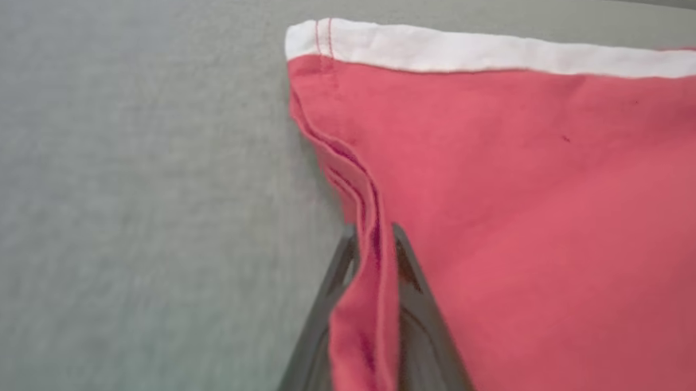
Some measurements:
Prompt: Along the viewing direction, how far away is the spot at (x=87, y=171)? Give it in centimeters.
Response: Roughly 12.0 cm

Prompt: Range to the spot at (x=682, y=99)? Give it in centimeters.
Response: Roughly 15.2 cm

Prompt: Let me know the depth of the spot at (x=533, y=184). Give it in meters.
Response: Roughly 0.127 m

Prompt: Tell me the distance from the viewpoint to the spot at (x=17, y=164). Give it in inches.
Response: Roughly 4.8 in

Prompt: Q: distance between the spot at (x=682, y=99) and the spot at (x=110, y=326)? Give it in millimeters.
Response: Roughly 216 mm

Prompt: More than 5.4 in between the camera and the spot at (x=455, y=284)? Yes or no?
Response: No

